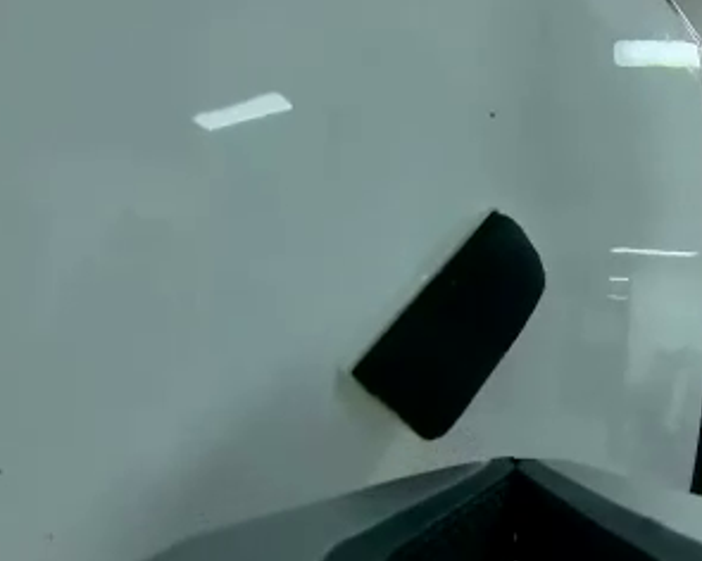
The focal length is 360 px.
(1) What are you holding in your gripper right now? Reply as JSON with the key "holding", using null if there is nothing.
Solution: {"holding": null}
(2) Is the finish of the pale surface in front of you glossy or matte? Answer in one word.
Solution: Glossy
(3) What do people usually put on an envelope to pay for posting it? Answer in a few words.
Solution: A postage stamp
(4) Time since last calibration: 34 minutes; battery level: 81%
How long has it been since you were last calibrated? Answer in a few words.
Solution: 34 minutes
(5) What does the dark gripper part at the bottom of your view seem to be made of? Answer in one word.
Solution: Plastic
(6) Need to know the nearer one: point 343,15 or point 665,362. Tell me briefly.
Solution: Depth-wise, of point 343,15 and point 665,362, the nearer is point 343,15.
